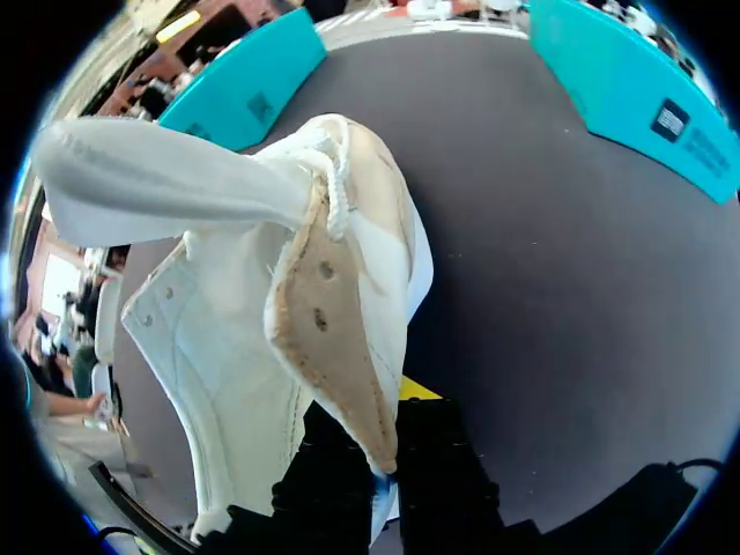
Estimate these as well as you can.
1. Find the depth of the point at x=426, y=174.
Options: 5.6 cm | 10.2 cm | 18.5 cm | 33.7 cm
18.5 cm
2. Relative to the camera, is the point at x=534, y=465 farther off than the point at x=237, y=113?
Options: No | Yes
No
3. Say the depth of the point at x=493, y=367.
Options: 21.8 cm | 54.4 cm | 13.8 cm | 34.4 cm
13.8 cm
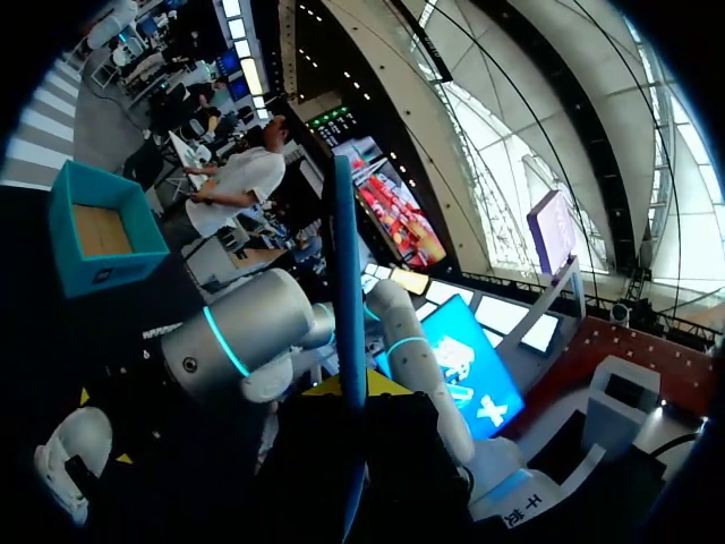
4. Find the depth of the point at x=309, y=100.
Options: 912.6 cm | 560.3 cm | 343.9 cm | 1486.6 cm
560.3 cm
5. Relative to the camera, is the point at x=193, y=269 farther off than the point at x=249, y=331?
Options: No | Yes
Yes
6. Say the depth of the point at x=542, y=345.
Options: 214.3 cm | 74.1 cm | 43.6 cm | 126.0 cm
214.3 cm
